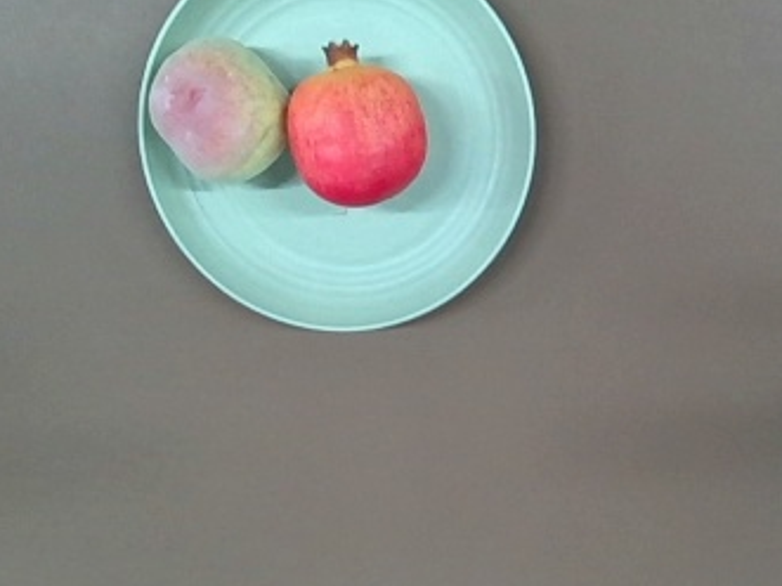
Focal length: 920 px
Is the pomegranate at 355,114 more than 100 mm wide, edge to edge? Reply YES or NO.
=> NO
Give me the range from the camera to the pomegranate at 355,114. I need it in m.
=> around 0.469 m
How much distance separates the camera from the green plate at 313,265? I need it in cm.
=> around 55.5 cm
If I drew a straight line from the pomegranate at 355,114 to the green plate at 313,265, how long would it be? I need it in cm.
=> around 11.9 cm
